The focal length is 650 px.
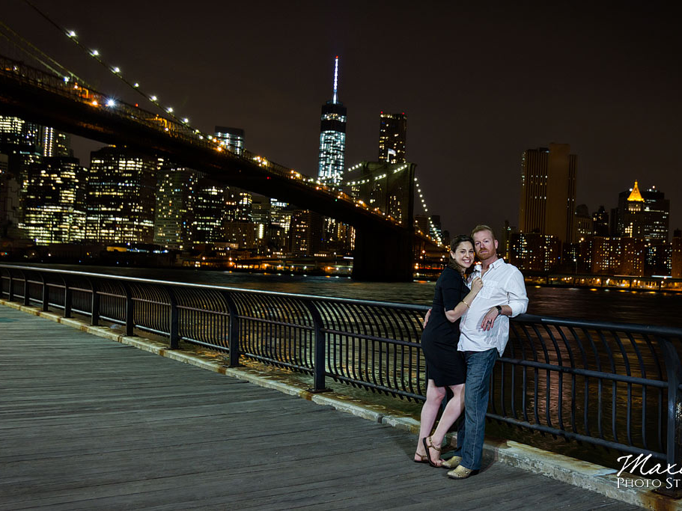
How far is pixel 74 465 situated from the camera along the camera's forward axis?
4.30m

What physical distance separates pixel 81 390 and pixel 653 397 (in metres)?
10.0

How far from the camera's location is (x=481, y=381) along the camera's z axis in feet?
13.8

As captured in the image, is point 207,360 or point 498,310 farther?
point 207,360

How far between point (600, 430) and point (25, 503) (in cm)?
365

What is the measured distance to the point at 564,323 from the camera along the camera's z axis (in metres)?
4.56

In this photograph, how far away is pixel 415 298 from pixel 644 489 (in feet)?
140

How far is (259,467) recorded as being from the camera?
4325 mm

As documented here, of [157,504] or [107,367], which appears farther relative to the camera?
[107,367]

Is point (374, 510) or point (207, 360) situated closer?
point (374, 510)

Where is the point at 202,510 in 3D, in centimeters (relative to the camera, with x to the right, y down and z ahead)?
(-76, 140, 356)

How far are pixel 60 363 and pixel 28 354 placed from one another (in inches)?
43.7

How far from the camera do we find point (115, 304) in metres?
12.5

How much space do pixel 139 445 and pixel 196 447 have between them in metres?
0.43

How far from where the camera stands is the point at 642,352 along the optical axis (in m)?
20.0

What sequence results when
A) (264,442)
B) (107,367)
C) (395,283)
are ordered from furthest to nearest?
(395,283) → (107,367) → (264,442)

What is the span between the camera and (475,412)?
4.22m

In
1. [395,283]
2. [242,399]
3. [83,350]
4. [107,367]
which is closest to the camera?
[242,399]

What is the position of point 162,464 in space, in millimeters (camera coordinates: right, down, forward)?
(-1195, 1406, 4366)

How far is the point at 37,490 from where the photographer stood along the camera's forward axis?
3.81m

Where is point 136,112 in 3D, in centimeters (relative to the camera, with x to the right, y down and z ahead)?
(-1448, -1014, 4620)

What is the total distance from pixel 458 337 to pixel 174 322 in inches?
248

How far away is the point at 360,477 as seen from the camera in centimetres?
414
